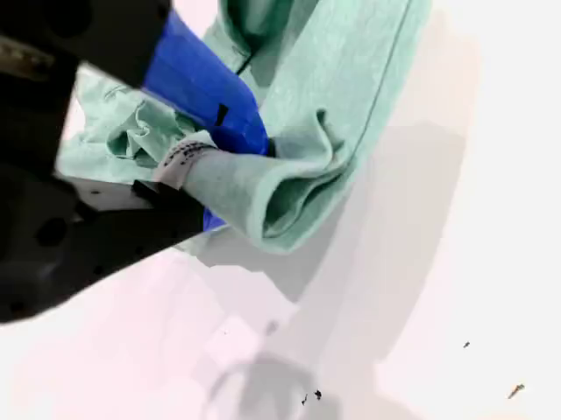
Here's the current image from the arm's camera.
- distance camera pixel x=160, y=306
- 21.2cm
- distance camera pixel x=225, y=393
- 17.4cm
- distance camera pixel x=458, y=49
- 14.8cm
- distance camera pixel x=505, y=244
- 12.3cm
